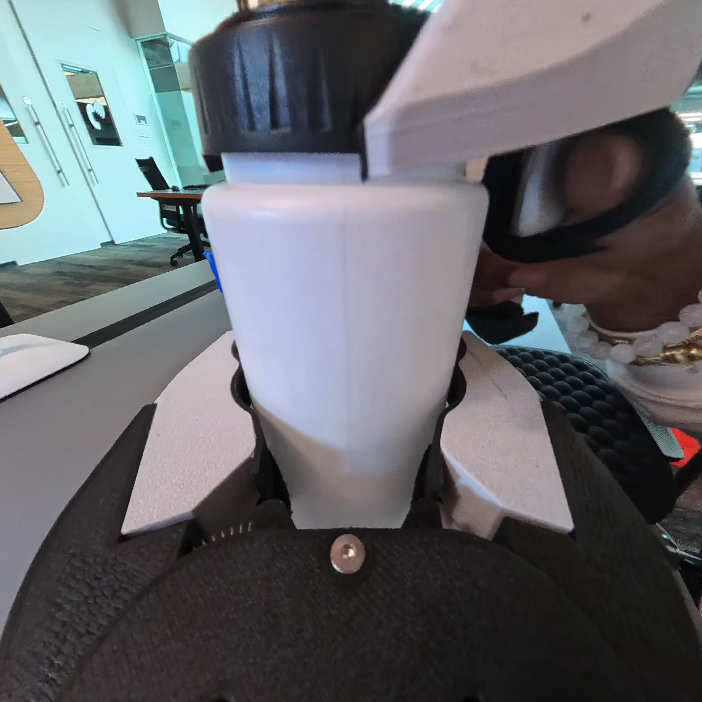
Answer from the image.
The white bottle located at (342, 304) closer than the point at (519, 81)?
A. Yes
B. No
B.
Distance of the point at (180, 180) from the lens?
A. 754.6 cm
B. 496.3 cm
B.
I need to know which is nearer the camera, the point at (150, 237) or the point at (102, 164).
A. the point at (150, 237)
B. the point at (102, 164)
B.
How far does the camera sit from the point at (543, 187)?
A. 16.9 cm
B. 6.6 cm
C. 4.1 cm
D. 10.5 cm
B.
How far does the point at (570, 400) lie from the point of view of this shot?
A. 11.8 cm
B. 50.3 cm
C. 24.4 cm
C.
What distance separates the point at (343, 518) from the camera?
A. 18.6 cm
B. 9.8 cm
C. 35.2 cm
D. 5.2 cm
B.
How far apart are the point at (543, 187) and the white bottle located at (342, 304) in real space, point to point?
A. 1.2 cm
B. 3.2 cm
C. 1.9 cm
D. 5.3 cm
D.
